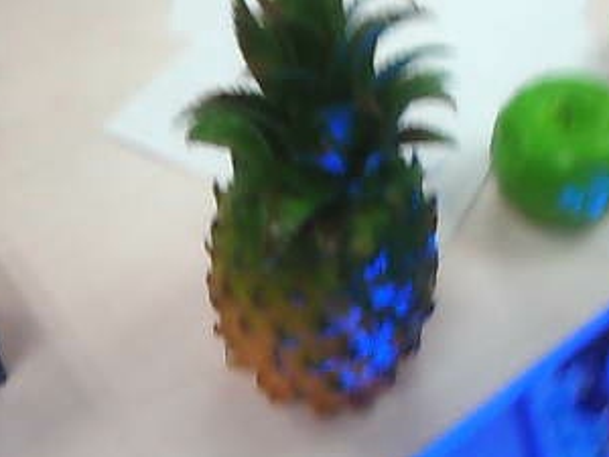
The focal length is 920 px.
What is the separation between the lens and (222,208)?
1.232ft

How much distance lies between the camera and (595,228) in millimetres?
499

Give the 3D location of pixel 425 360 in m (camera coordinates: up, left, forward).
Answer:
(-0.064, -0.059, 0.451)

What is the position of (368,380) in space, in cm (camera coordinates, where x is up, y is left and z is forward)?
(-6.5, -2.8, 40.4)

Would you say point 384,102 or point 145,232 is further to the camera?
point 145,232

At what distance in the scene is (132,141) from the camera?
1.775 feet

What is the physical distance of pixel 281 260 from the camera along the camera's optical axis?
0.355m

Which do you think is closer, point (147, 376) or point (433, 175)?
point (147, 376)

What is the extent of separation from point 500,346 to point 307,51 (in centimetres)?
22.3

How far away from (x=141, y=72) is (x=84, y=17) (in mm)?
68

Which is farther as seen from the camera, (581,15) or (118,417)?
(581,15)

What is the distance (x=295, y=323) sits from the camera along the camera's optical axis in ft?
1.224

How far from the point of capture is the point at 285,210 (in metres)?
0.321

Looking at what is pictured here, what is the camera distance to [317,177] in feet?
1.079

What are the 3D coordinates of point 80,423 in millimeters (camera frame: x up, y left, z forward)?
(-85, 98, 435)

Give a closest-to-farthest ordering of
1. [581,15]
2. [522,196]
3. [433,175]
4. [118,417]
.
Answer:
[118,417]
[522,196]
[433,175]
[581,15]

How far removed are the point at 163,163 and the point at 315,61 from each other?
0.254m

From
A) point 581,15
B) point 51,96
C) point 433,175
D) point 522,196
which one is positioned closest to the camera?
point 522,196

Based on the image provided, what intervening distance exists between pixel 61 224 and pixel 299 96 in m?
0.242

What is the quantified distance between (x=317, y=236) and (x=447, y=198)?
186mm

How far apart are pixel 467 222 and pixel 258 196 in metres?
0.193

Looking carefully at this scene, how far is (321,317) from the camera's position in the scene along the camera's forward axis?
366 mm

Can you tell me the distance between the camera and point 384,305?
1.200ft
